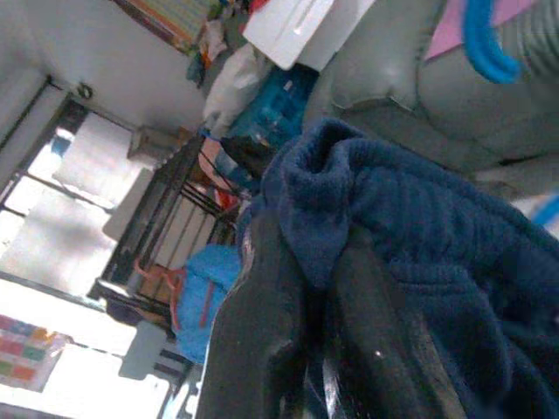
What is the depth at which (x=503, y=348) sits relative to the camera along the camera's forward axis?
0.099 m

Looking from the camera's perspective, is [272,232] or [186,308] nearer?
[272,232]

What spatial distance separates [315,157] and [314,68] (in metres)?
1.180

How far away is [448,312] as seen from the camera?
0.320 ft

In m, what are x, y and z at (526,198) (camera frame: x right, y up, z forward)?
(0.658, 0.029, 0.949)

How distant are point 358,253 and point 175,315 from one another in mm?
796

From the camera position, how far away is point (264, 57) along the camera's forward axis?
1274 mm

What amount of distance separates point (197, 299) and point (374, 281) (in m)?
0.840

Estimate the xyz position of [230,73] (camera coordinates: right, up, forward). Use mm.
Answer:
(-190, 497, 1299)

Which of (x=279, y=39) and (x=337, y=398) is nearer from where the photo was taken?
(x=337, y=398)

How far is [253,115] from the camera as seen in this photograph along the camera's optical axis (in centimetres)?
125.2

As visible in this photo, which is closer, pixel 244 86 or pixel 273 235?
pixel 273 235

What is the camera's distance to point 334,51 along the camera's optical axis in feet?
3.723

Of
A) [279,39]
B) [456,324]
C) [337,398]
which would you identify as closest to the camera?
[337,398]

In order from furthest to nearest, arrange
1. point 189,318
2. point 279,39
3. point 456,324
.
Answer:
point 279,39
point 189,318
point 456,324

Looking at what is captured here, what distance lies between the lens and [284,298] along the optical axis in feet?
0.199

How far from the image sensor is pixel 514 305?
117 millimetres

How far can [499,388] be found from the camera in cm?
9.9

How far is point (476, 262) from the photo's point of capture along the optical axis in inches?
4.36

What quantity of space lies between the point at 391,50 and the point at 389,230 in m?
0.939

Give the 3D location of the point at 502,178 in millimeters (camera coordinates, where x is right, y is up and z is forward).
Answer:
(646, 90, 1032)

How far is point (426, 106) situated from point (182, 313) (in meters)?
0.759
